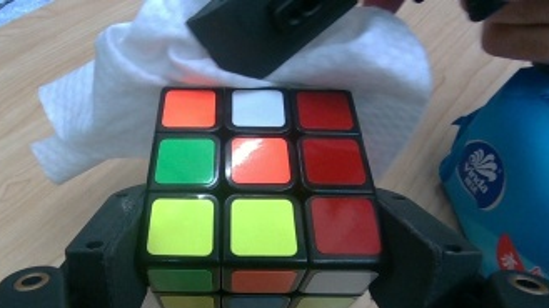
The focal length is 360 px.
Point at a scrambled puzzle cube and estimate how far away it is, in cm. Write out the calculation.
Pixel: (259, 245)
Edge pixels: (146, 206), (375, 209)
Size in the image = √((375 - 146)² + (209 - 206)²) = 229 px
Real size ≈ 4.9 cm
Depth = focal length × real size / size in the image = 360 × 4.9 / 229 = 7.7 cm
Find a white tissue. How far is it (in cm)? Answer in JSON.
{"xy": [366, 59], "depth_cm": 9.7}
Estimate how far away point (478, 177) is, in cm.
16.8
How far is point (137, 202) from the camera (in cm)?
8.1
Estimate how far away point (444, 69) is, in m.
0.27
